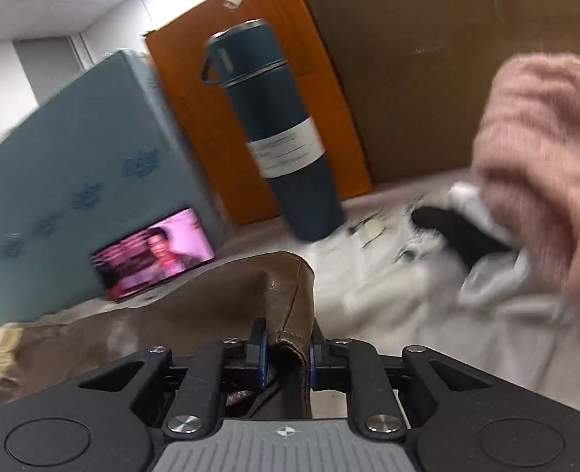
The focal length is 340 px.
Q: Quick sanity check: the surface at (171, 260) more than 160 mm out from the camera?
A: Yes
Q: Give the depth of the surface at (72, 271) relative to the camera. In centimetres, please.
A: 40.1 cm
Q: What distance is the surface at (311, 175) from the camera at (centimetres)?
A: 31.3 cm
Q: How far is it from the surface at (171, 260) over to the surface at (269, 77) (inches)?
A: 9.6 in
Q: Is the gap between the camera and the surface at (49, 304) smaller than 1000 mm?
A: Yes
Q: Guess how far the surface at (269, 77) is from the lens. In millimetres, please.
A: 267 mm
